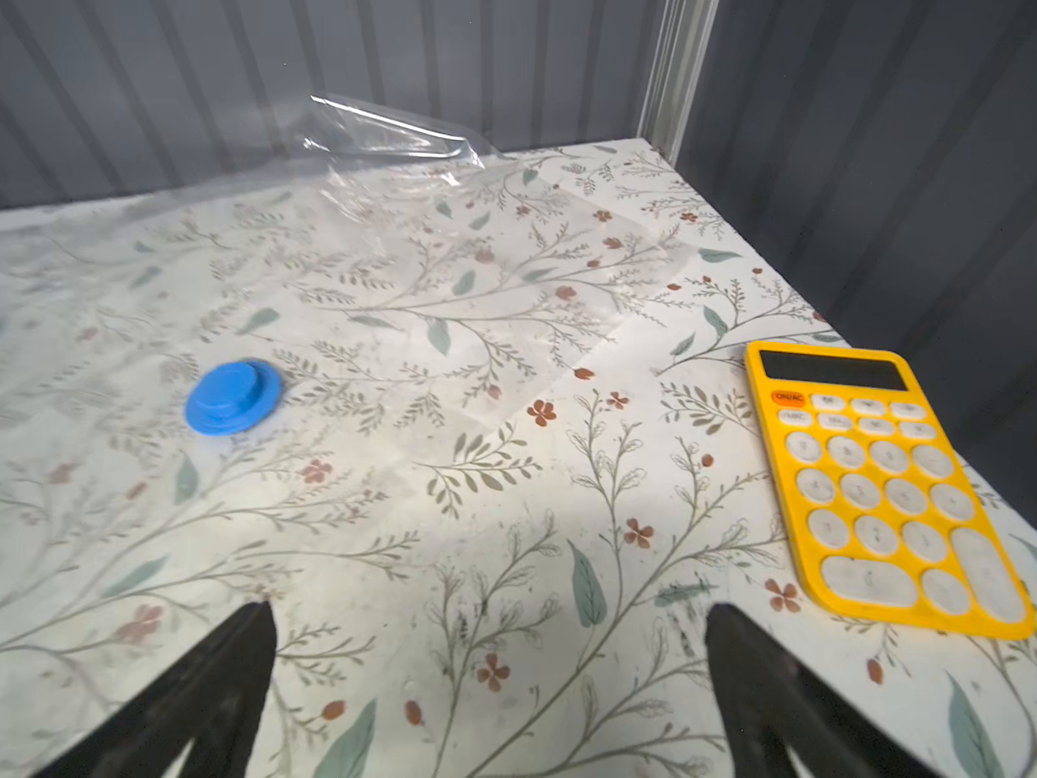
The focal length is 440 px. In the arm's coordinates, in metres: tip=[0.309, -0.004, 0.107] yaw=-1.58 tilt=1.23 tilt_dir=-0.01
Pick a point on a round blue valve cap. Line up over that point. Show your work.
Round blue valve cap: pixel (235, 395)
Where the gripper would land: (493, 717)
Error right in the image: about -0.142 m
Error up in the image: about 0.129 m
Image right, in the arm's axes = (cos(yaw), sin(yaw)) = (cos(-1.58), sin(-1.58)) = (-0.009, -1.000)
Image up, in the arm's axes = (-sin(yaw), cos(yaw)) = (1.000, -0.009)
Move = error right * image right + error up * image up = -0.142 * (-0.009, -1.000) + 0.129 * (1.000, -0.009) = (0.130, 0.141) m
Goal = tip + move = (0.309, -0.004) + (0.130, 0.141) = (0.439, 0.137) m
Distance to move = sqrt(0.130^2 + 0.141^2) = 0.192 m
Lined up before moving (within 0.02 m)? 0.192 >= 0.02, so no
